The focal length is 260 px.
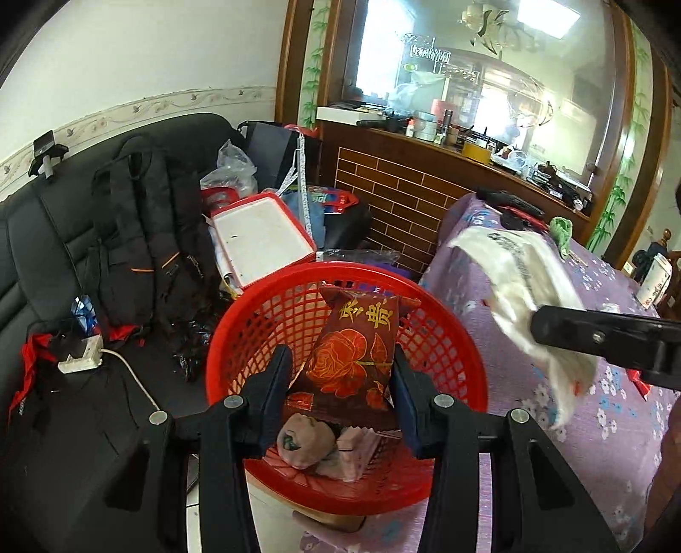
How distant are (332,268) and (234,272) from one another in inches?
17.79

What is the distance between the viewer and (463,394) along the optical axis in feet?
0.612

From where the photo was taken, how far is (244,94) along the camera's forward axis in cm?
106.4

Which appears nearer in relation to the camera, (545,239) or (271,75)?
(545,239)

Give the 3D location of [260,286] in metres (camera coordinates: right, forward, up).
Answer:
(-0.063, 0.204, -0.003)

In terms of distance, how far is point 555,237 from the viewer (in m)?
0.524

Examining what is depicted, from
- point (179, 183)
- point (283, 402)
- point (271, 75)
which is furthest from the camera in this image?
point (271, 75)

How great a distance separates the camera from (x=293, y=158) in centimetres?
90.5

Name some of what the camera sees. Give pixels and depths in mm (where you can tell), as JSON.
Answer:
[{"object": "white wrapper", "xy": [528, 298], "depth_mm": 108}, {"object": "red packet", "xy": [358, 353], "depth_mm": 102}, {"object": "crumpled scraps", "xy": [307, 438]}, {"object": "basket", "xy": [238, 340], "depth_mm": 184}]

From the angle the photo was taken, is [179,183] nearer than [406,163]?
Yes

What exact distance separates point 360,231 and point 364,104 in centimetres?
60.8

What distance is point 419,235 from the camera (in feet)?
3.341

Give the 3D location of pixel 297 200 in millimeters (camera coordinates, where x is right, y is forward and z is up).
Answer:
(-140, 845, 280)

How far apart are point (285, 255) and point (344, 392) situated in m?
0.578

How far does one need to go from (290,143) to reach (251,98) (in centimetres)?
62.2

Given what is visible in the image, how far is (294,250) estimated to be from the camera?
2.154ft

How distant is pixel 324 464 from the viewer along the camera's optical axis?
200mm

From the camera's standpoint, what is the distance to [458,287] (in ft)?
1.200
